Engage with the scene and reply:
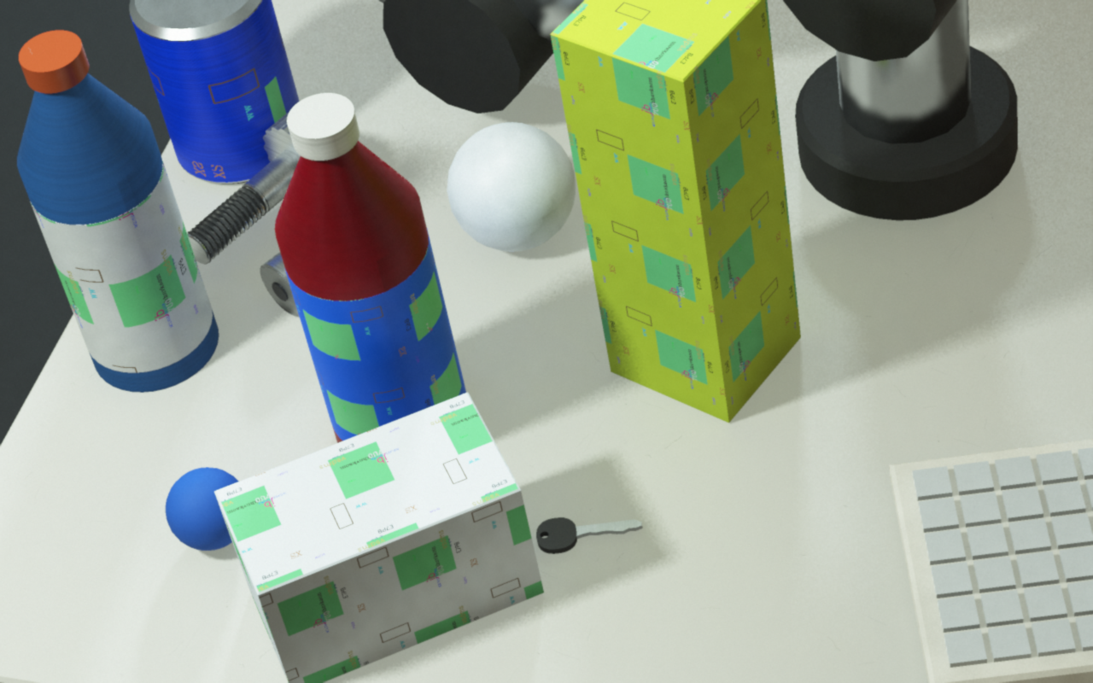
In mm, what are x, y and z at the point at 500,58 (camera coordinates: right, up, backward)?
(-24, 149, -1353)

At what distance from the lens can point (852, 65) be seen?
1.294 metres

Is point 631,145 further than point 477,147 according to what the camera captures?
No

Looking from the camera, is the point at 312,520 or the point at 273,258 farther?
the point at 273,258

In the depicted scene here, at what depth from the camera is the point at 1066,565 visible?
1.137m

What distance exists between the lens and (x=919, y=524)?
1.168 meters

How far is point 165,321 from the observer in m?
1.287

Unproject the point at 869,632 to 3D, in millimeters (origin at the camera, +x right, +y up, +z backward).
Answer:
(144, -129, -1148)

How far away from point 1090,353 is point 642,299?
0.723ft

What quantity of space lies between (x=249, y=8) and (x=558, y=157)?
18.3 cm

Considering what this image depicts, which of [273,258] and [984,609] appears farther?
[273,258]

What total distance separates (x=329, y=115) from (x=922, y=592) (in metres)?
0.336

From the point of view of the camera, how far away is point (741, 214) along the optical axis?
46.37 inches

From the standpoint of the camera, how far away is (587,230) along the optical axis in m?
1.209

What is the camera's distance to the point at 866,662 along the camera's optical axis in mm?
1137

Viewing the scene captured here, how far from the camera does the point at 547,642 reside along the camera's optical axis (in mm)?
1169

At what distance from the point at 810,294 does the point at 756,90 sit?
0.589ft

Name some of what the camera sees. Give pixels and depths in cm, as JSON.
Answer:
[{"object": "key", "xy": [569, 534], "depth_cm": 120.7}, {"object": "can", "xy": [216, 80], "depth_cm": 136.1}]
